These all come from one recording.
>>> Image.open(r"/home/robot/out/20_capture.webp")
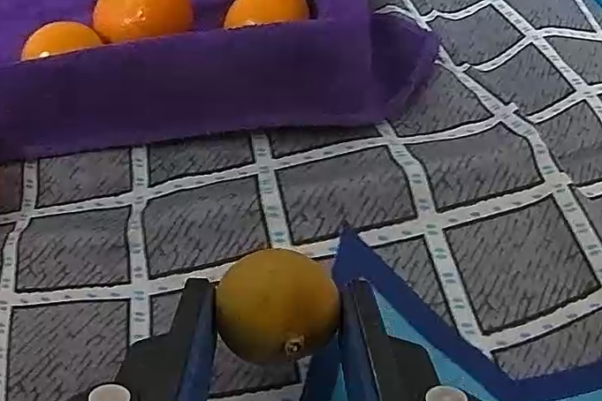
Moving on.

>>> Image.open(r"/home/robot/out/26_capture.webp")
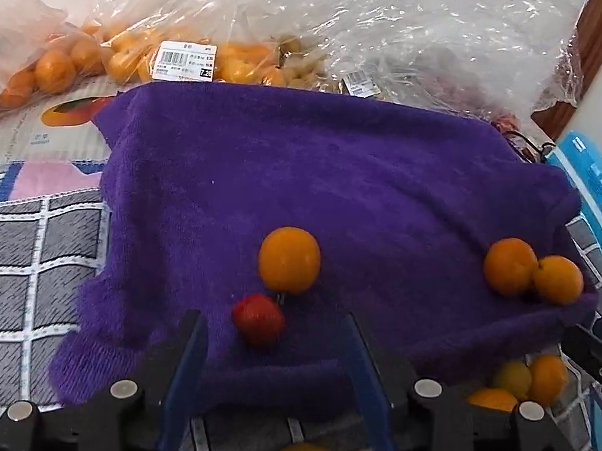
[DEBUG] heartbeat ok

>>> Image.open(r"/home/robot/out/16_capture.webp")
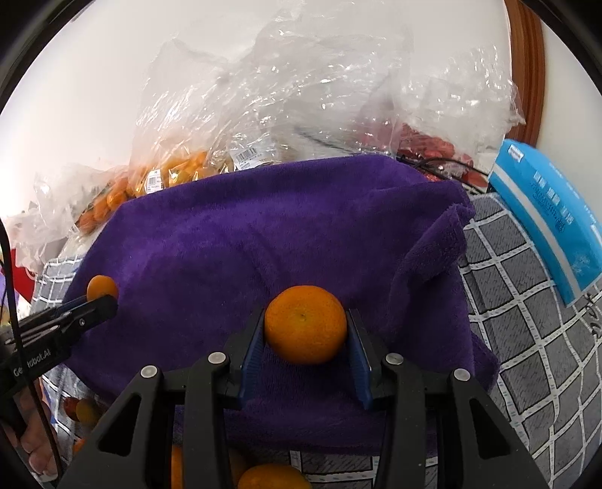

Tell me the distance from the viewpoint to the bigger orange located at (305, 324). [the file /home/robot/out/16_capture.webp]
9.6 cm
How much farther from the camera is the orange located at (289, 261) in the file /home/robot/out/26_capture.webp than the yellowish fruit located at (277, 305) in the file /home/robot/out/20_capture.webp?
6.7 cm
